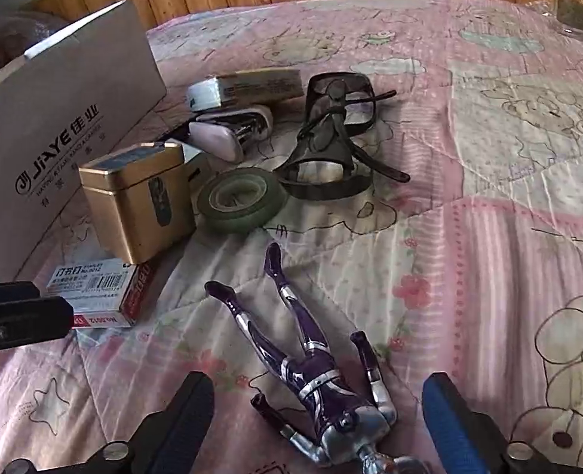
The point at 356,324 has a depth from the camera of 14.6 cm.
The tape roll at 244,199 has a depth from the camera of 21.4 cm.
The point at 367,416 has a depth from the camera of 10.7 cm.
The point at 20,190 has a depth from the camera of 21.9 cm.
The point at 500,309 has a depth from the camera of 13.6 cm.
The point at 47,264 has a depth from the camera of 22.0 cm.
